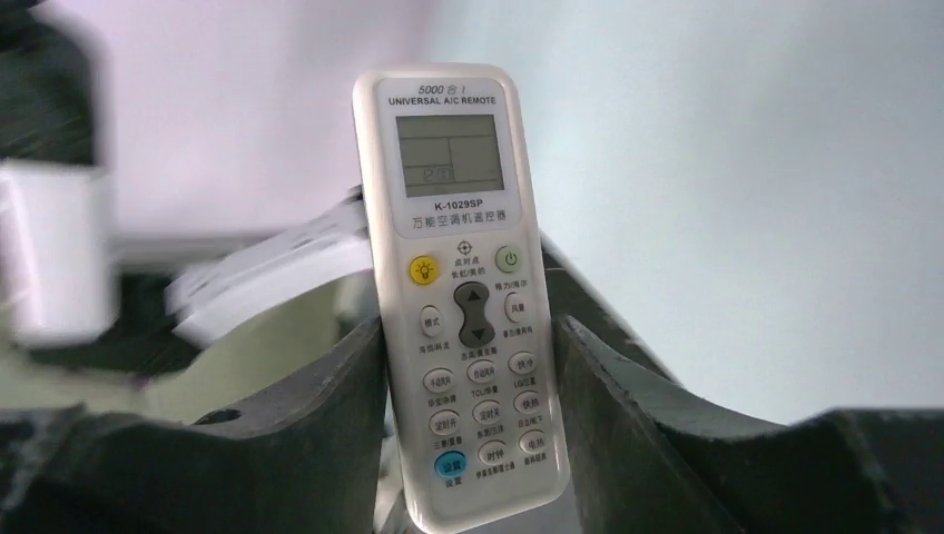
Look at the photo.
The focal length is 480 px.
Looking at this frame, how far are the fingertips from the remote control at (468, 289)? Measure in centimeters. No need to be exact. 2
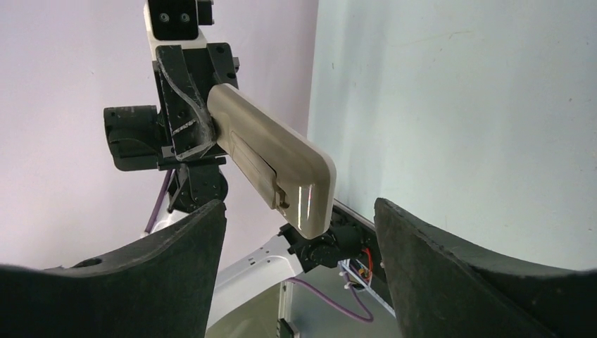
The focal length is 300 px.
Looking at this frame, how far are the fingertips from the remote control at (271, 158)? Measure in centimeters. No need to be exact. 3
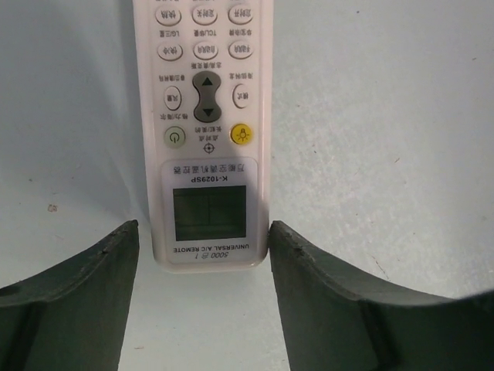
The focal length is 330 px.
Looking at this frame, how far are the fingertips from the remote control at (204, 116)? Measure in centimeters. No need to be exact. 5
